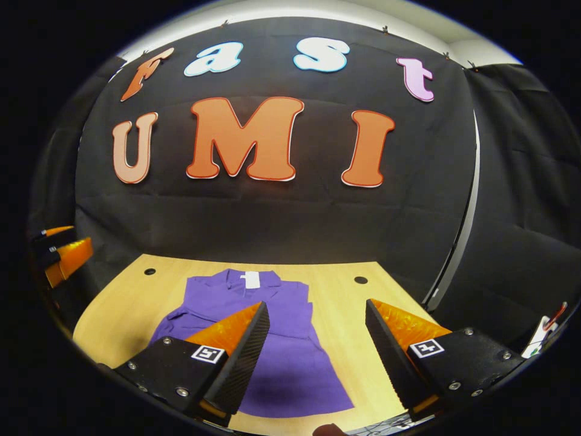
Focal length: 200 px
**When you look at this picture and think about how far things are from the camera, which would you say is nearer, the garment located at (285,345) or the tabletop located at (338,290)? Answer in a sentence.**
Measured from the camera, the closer of the garment located at (285,345) and the tabletop located at (338,290) is the garment.

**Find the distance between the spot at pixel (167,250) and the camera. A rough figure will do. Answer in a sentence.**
The z-distance from the camera to the spot at pixel (167,250) is 0.69 m.

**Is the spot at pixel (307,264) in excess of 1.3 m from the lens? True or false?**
False.

